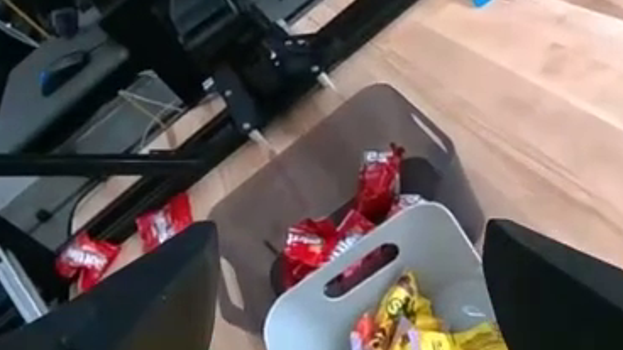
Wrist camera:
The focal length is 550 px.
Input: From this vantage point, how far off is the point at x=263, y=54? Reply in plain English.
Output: The camera is 652 millimetres from the point at x=263, y=54.
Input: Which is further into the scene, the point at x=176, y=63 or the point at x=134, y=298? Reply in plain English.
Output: The point at x=176, y=63, I'd say.
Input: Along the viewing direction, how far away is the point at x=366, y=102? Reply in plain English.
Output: The camera is 460 millimetres from the point at x=366, y=102.
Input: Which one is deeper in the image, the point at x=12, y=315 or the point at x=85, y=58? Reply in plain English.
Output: Farther: the point at x=85, y=58
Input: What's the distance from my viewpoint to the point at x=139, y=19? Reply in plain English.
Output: The point at x=139, y=19 sits about 1000 millimetres away.
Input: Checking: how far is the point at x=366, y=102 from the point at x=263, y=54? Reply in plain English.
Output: Best guess: 233 millimetres.
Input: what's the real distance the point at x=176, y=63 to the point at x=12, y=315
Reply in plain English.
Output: Around 554 millimetres.
